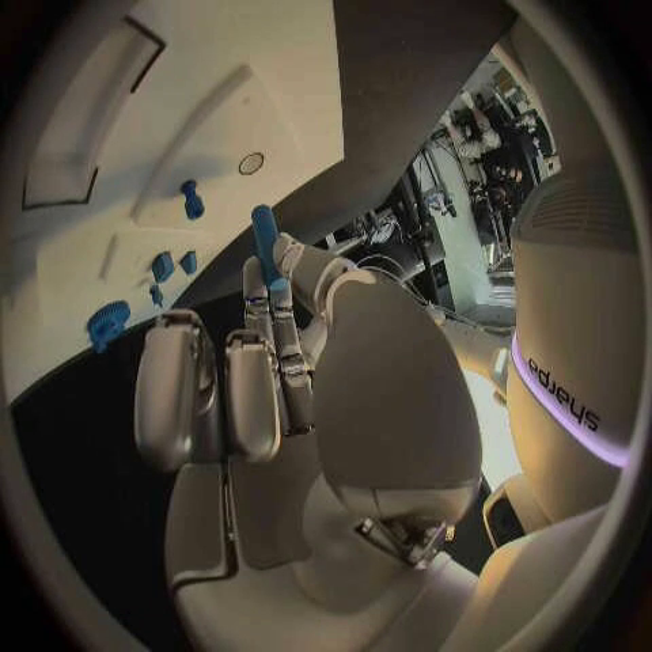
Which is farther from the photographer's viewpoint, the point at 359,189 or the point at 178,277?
the point at 359,189

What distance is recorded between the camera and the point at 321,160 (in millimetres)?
177

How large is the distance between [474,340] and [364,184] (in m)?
0.381

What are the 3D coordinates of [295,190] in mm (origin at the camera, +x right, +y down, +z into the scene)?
(-34, -142, 213)

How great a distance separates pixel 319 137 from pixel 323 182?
0.339ft

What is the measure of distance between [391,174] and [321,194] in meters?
0.190

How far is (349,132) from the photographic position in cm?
15.0

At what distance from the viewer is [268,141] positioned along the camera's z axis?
4.28 inches

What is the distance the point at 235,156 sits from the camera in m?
0.101

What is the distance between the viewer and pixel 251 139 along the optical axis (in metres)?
0.097

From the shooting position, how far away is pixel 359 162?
224 mm

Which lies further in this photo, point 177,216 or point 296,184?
point 296,184

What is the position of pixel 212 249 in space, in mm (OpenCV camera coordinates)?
(-147, -84, 214)

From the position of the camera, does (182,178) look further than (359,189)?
No

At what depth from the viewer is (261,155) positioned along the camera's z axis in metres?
0.117

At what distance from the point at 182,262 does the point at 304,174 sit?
164 millimetres

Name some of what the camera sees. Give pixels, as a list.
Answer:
- blue peg (265, 241)
- gear (107, 322)

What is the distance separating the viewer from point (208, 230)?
16.4cm
